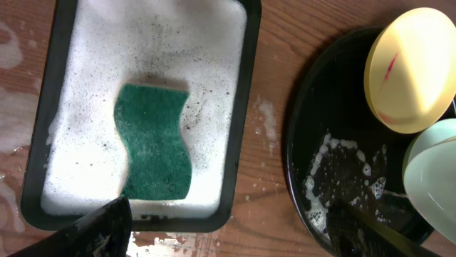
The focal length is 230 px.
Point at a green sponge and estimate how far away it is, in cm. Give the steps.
Location: (147, 108)
Opposite edges: (150, 86), (155, 199)
Apparent size = √((155 − 150)² + (199 − 86)²) = 113 px
Physical size ≈ 11.4 cm
Distance from the camera = focal length × physical size / apparent size = 230 × 11.4 / 113 = 23.2 cm
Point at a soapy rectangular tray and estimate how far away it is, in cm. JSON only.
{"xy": [45, 221], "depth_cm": 20.9}
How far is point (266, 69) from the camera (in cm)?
30.7
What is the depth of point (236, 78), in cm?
28.0
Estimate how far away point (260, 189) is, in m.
0.307
